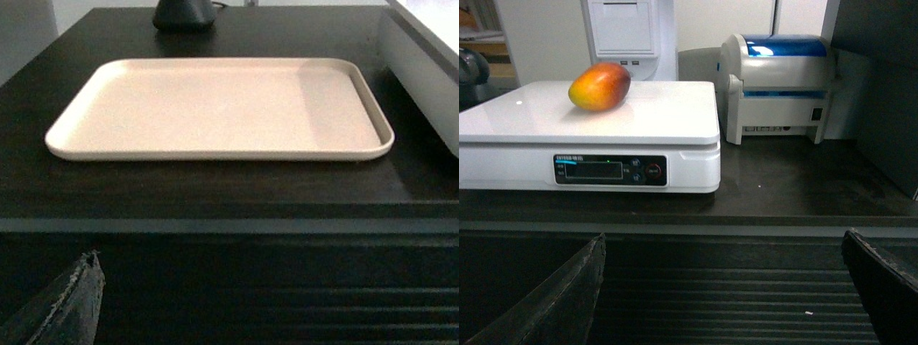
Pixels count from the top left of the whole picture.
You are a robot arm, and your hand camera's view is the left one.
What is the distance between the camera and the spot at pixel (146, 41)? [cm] 67.0 cm
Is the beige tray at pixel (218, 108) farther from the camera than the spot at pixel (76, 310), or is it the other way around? the beige tray at pixel (218, 108)
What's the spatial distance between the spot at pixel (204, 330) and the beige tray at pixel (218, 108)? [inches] 8.3 in
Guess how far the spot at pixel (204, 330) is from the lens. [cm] 39.7 cm
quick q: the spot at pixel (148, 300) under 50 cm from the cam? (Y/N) Y
